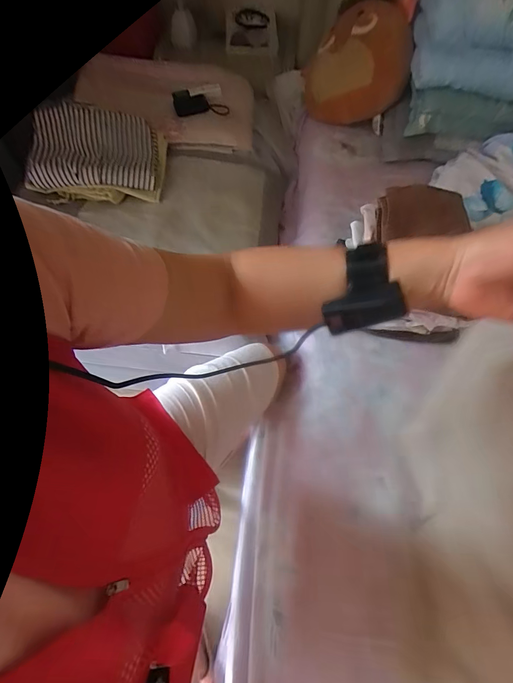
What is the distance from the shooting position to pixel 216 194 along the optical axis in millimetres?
988

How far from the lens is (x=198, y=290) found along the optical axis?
387 mm

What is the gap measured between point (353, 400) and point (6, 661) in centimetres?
64.2

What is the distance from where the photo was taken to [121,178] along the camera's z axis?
3.175 feet

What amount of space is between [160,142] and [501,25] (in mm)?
925

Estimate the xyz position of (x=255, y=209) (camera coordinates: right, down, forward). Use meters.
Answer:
(-0.003, -0.361, 0.985)

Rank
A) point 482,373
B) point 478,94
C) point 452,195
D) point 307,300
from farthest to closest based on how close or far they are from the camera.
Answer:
point 478,94
point 452,195
point 482,373
point 307,300

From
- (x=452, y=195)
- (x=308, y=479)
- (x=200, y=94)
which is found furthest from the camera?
(x=200, y=94)

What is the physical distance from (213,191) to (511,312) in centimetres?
86.5

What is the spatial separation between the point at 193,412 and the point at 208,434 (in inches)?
1.99

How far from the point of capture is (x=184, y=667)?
16.65 inches

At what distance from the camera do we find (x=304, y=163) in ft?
3.91

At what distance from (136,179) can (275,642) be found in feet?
3.61

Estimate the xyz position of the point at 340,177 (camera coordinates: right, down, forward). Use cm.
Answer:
(26.9, -52.8, 115.6)

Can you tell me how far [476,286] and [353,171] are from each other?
3.165 feet

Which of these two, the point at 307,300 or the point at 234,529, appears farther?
the point at 234,529

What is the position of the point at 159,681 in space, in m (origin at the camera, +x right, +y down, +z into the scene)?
(-0.111, 0.386, 0.407)

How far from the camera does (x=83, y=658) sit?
9.80 inches

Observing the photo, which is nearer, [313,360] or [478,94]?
[313,360]

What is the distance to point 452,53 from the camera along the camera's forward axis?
0.88 metres

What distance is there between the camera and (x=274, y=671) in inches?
22.42

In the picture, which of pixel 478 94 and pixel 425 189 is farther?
pixel 478 94

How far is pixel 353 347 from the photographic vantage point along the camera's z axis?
78.9 centimetres
